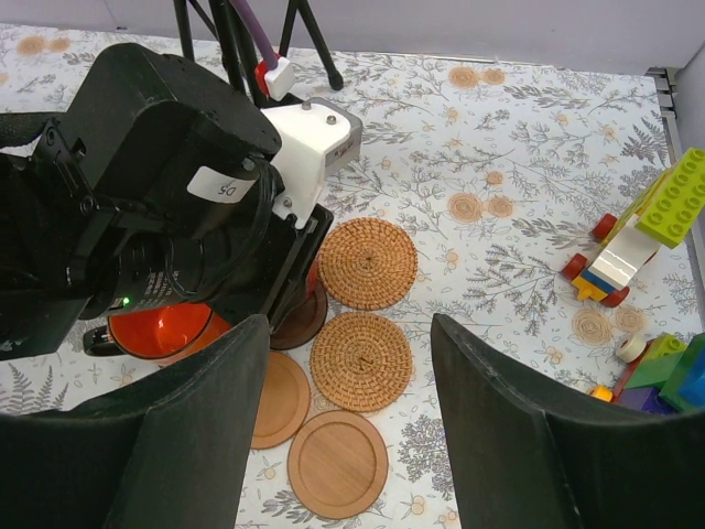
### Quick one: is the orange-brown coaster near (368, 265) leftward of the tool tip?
No.

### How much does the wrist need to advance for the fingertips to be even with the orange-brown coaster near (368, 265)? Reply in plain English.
Only counting the approach direction, the orange-brown coaster near (368, 265) is forward of the fingertip plane by 21.9cm.

